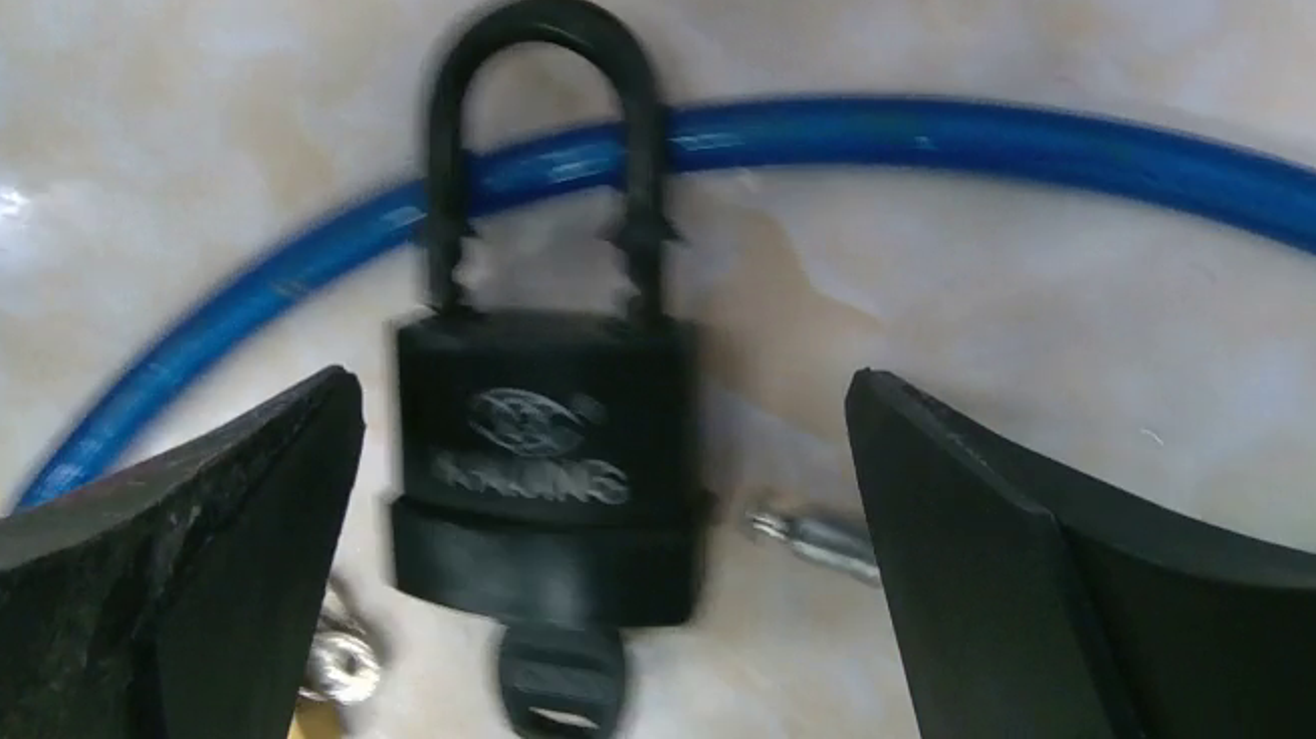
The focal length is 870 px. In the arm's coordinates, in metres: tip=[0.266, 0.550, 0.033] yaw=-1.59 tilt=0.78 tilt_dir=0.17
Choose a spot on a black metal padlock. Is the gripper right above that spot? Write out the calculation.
Black metal padlock: at (545, 460)
Going straight down, the gripper lands at: (610, 382)
Gap right in the picture ≈ -0.007 m
Gap up in the picture ≈ -0.009 m
Picture right, in the arm's axes = (cos(yaw), sin(yaw)) = (cos(-1.59), sin(-1.59)) = (-0.019, -1.000)
Picture up, in the arm's axes = (-sin(yaw), cos(yaw)) = (1.000, -0.019)
Move = gap right × picture right + gap up × picture up = -0.007 × (-0.019, -1.000) + (-0.009) × (1.000, -0.019) = (-0.009, 0.007) m
Goal = tip + move = (0.266, 0.550) + (-0.009, 0.007) = (0.257, 0.557) m
Length of the move = √((-0.009)² + 0.007²) = 0.011 m
Lined up (within 0.02 m)? 0.011 < 0.02, so yes
